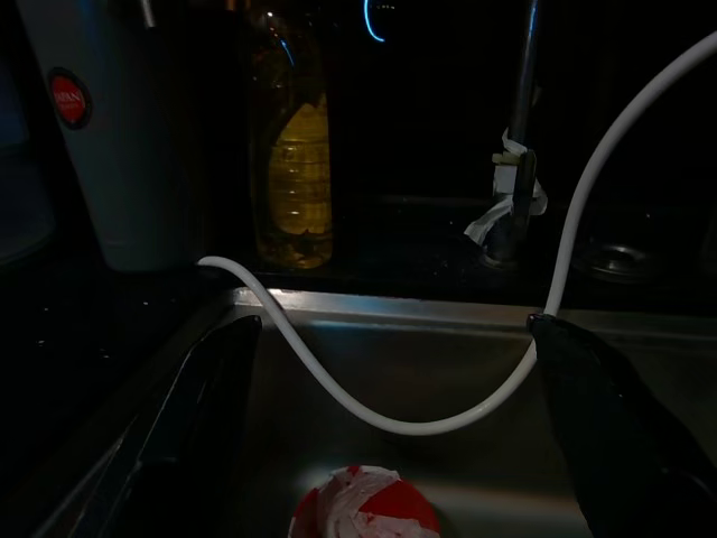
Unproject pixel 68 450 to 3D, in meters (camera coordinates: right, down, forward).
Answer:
(-0.160, 0.103, 0.249)

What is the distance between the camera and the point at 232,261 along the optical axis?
0.424 m

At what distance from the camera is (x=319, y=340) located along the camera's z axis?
16.12 inches

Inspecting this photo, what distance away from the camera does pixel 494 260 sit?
0.423 m

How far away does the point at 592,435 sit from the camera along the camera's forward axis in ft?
0.259

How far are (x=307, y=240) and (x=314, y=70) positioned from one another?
15.3cm

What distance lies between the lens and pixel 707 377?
35.5 centimetres

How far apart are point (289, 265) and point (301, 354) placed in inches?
3.82

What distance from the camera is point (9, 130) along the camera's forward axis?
449mm

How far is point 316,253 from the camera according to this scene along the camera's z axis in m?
0.439

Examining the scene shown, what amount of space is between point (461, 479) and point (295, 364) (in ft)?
0.650

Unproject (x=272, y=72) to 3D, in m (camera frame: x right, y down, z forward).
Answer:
(-0.072, -0.164, 0.384)

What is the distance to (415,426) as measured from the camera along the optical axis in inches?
15.22

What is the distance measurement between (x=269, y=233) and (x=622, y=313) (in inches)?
12.88

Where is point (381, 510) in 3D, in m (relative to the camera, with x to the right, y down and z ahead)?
(0.023, 0.228, 0.415)

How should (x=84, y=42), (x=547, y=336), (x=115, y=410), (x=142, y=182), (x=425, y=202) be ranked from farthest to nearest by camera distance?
(x=425, y=202) → (x=142, y=182) → (x=84, y=42) → (x=115, y=410) → (x=547, y=336)

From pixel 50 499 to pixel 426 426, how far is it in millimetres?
267

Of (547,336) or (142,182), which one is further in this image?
(142,182)

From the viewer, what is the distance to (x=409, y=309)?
15.86 inches

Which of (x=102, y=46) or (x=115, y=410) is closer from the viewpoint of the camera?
(x=115, y=410)

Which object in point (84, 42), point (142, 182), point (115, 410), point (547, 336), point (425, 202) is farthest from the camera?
point (425, 202)

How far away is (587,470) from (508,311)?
0.323 m

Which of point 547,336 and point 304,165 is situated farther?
point 304,165
